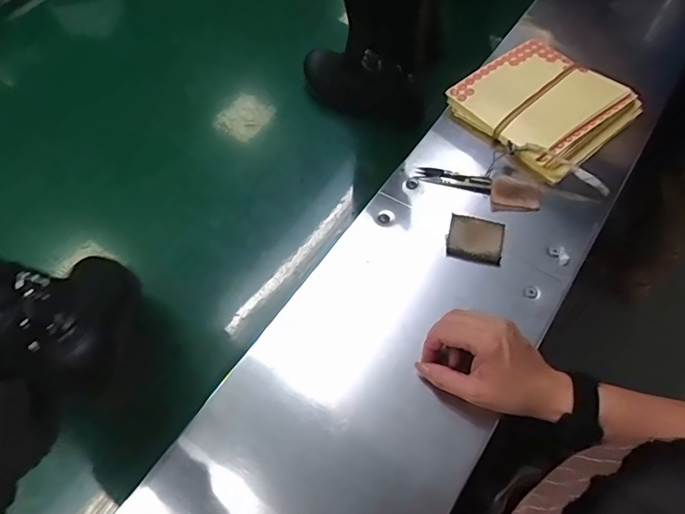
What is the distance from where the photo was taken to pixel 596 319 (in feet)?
5.133

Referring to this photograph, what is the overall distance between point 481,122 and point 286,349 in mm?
997

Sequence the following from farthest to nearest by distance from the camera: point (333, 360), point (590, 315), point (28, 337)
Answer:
point (590, 315) → point (333, 360) → point (28, 337)

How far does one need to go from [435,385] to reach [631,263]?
1214 millimetres

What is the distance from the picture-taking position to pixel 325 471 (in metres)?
1.555

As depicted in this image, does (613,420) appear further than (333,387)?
No

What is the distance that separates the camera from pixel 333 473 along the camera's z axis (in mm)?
1547

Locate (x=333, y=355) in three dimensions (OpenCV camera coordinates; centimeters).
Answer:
(-2.5, 28.7, 139.8)

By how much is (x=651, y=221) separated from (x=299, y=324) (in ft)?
3.259

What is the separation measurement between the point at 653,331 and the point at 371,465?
3.270ft

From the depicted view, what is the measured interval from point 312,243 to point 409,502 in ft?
3.993

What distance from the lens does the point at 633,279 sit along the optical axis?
1.442 meters

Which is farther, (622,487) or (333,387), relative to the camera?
(333,387)

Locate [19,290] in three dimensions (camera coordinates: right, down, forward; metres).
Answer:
(-0.251, 0.026, 0.371)

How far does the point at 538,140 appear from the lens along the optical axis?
65.2 centimetres

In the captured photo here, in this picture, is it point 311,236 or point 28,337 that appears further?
point 311,236

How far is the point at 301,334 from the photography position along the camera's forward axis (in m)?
1.410

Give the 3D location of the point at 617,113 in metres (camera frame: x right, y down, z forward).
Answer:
(0.359, -0.187, 0.624)

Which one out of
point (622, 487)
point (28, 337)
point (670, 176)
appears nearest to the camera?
point (622, 487)

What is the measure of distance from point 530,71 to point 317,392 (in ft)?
3.617

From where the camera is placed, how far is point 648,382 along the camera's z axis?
63.22 inches

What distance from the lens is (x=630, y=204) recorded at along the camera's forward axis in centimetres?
122.3

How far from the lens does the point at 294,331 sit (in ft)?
4.625
